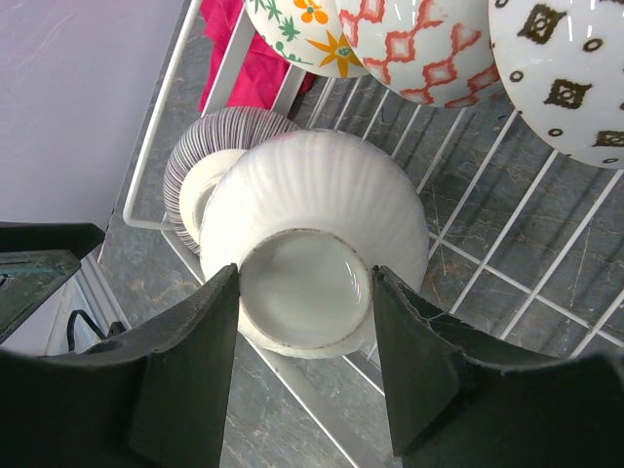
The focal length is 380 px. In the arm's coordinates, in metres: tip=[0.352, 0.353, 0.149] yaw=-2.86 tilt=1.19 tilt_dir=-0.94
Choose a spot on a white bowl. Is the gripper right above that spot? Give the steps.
White bowl: at (315, 207)
Going straight down, the gripper lands at: (307, 278)
Error right in the picture: about 0.006 m
Error up in the picture: about 0.027 m
Picture right, in the arm's axes = (cos(yaw), sin(yaw)) = (cos(-2.86), sin(-2.86)) = (-0.961, -0.278)
Picture up, in the arm's axes = (-sin(yaw), cos(yaw)) = (0.278, -0.961)
Move = error right * picture right + error up * picture up = 0.006 * (-0.961, -0.278) + 0.027 * (0.278, -0.961) = (0.002, -0.028) m
Target = tip + move = (0.352, 0.353) + (0.002, -0.028) = (0.354, 0.325) m
Length of the move = sqrt(0.002^2 + (-0.028)^2) = 0.028 m
Lined up (within 0.02 m)? 0.028 >= 0.02, so no
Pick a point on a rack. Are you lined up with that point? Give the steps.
Rack: at (356, 450)
Going straight down, the gripper lands at: (307, 278)
Error right in the picture: about 0.001 m
Error up in the picture: about -0.071 m
Picture right, in the arm's axes = (cos(yaw), sin(yaw)) = (cos(-2.86), sin(-2.86)) = (-0.961, -0.278)
Picture up, in the arm's axes = (-sin(yaw), cos(yaw)) = (0.278, -0.961)
Move = error right * picture right + error up * picture up = 0.001 * (-0.961, -0.278) + (-0.071) * (0.278, -0.961) = (-0.021, 0.068) m
Target = tip + move = (0.352, 0.353) + (-0.021, 0.068) = (0.331, 0.421) m
Length of the move = sqrt((-0.021)^2 + 0.068^2) = 0.071 m
Lined up (within 0.02 m)? 0.071 >= 0.02, so no
